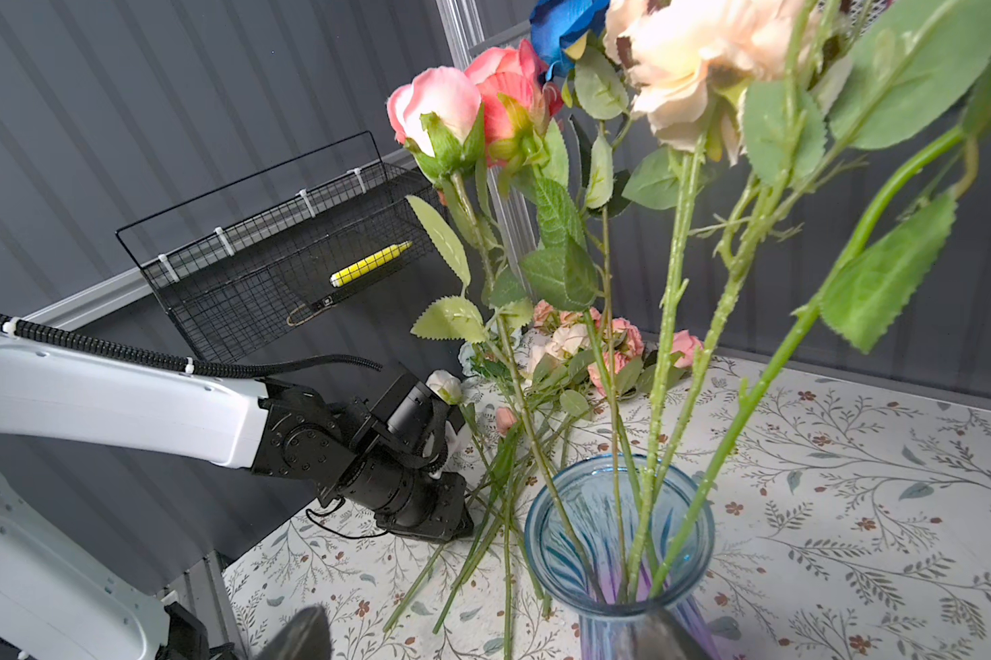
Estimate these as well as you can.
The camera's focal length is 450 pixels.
Operator: Discarding the one that sits lower in the picture, which of the pink rose at (442, 91) or the vase is kept?
Robot: the pink rose
Operator: If the vase were removed, would the number of items to the right of the gripper, from the camera's view, go down?
Robot: yes
